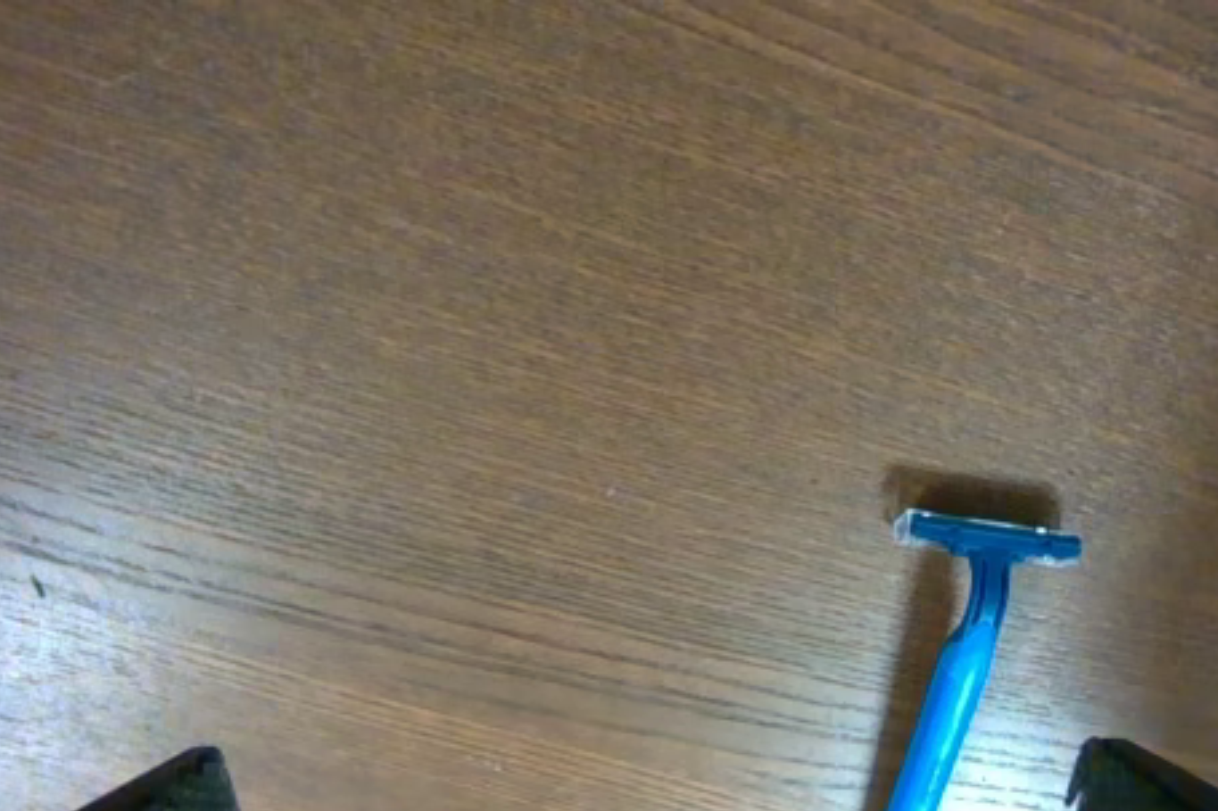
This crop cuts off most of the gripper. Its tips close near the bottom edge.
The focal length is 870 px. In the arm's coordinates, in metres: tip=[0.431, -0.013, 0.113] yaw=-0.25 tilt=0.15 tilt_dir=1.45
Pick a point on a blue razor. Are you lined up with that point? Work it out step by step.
Blue razor: at (999, 544)
Spot straight below the gripper: (674, 474)
Error right in the image: about 0.077 m
Error up in the image: about -0.013 m
Image right, in the arm's axes = (cos(yaw), sin(yaw)) = (cos(-0.25), sin(-0.25)) = (0.969, -0.247)
Image up, in the arm's axes = (-sin(yaw), cos(yaw)) = (0.247, 0.969)
Move = error right * image right + error up * image up = 0.077 * (0.969, -0.247) + (-0.013) * (0.247, 0.969) = (0.071, -0.032) m
Target = tip + move = (0.431, -0.013) + (0.071, -0.032) = (0.502, -0.045) m
Length of the move = sqrt(0.071^2 + (-0.032)^2) = 0.078 m
Lined up (within 0.02 m)? 0.078 >= 0.02, so no
